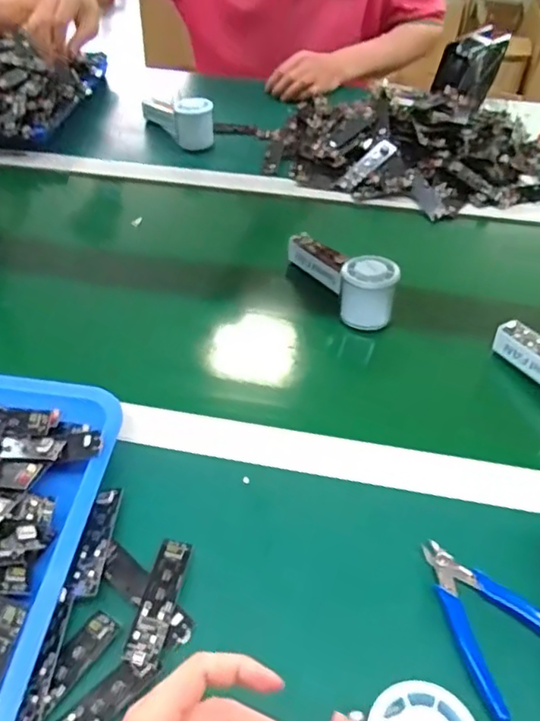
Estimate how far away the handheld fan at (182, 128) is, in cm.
94.0
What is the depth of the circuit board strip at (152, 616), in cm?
41.6
